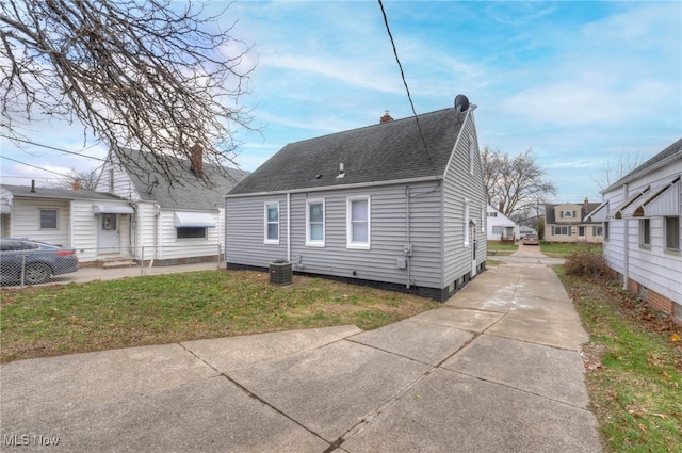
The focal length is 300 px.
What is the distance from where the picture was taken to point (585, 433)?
8.91 feet

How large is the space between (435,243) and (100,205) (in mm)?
15455

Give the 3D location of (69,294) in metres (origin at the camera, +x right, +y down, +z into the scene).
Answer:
(-7.24, 1.82, 8.04)

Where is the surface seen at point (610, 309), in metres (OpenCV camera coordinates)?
(6.60, 2.04, 7.39)

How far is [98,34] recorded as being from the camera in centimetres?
301

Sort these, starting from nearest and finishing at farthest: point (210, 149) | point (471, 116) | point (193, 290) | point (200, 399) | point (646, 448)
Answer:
point (646, 448) < point (200, 399) < point (210, 149) < point (193, 290) < point (471, 116)

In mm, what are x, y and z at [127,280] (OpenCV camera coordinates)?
(-7175, 1825, 10117)

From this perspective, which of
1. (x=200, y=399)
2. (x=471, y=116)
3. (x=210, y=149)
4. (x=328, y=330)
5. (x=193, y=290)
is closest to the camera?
(x=200, y=399)

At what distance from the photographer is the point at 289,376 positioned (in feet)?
12.3

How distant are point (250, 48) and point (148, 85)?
1316mm

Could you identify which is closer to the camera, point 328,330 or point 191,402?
point 191,402

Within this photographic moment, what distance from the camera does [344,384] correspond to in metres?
3.58

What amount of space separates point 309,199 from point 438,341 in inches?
271

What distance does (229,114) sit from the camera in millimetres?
4047

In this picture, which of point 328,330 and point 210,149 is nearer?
point 210,149

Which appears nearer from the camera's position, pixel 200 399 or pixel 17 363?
pixel 200 399

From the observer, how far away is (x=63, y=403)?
10.2ft

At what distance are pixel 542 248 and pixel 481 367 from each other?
121 feet

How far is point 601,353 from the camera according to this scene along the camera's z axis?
4652 mm

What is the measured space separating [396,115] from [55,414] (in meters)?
13.9

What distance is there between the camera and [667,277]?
6418 mm

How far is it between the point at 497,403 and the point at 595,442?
0.80 meters

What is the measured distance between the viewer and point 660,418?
2898 millimetres
